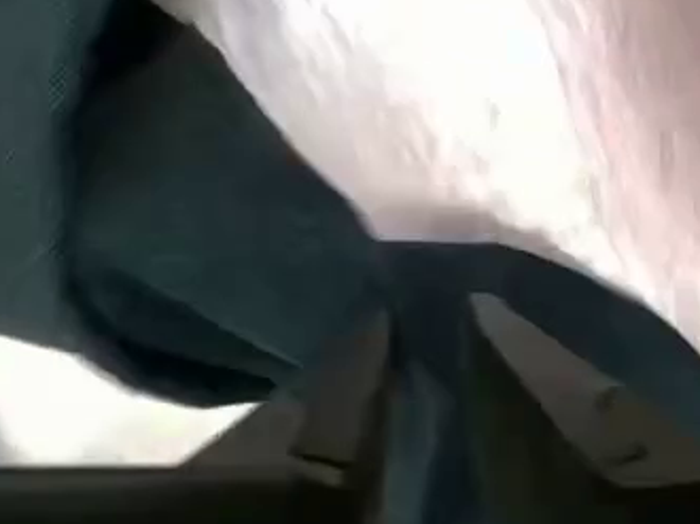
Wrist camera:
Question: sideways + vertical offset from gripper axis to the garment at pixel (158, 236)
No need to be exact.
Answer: 80 millimeters to the left, 36 millimeters down.

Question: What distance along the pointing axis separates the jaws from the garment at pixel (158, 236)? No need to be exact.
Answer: 122 millimeters.

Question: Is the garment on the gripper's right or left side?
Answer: Left.

